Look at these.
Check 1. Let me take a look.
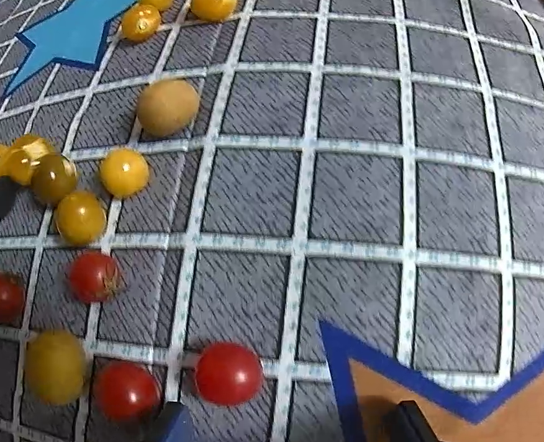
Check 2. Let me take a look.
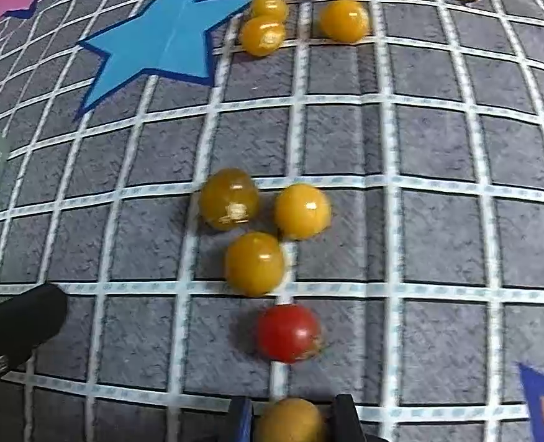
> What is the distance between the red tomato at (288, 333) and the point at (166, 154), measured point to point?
I get 9.2 cm.
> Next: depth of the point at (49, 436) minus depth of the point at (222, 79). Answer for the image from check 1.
Just about -4.8 cm.
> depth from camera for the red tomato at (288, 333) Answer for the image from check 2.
Estimated at 11.1 cm.
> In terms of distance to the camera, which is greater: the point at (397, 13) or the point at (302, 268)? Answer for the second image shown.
I'd go with the point at (397, 13).
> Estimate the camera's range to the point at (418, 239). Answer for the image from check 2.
Approximately 12.3 cm.
